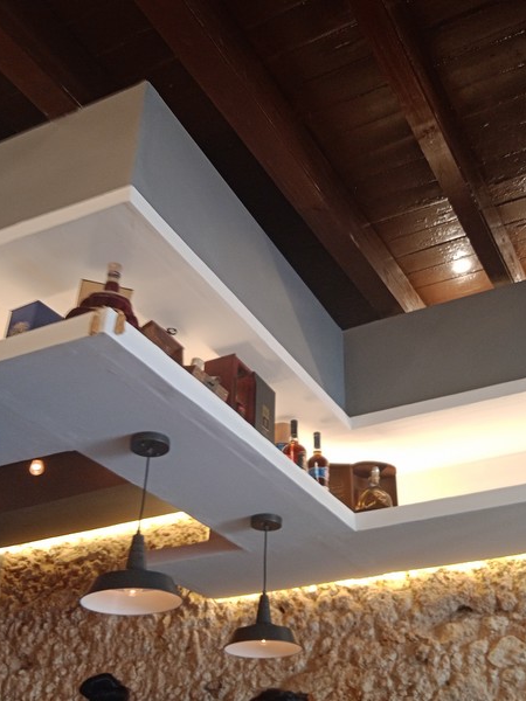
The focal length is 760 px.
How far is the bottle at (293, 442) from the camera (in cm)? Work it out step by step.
Edges: (290, 420), (305, 469)
True span ≈ 18.4 cm
Span in pixels = √((305 - 290)² + (469 - 420)²) = 51 px
Depth = focal length × true span / span in pixels = 760 × 18.4 / 51 = 274.2 cm
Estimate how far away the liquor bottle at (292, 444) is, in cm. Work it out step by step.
Edges: (290, 420), (304, 469)
True span ≈ 18.3 cm
Span in pixels = √((304 - 290)² + (469 - 420)²) = 51 px
Depth = focal length × true span / span in pixels = 760 × 18.3 / 51 = 272.7 cm
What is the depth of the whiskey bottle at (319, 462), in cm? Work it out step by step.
Edges: (318, 431), (318, 483)
True span ≈ 19.6 cm
Span in pixels = 483 - 431 = 52 px
Depth = focal length × true span / span in pixels = 760 × 19.6 / 52 = 286.5 cm
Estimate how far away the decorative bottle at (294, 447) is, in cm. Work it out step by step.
Edges: (290, 420), (304, 469)
True span ≈ 18.4 cm
Span in pixels = √((304 - 290)² + (469 - 420)²) = 51 px
Depth = focal length × true span / span in pixels = 760 × 18.4 / 51 = 274.2 cm
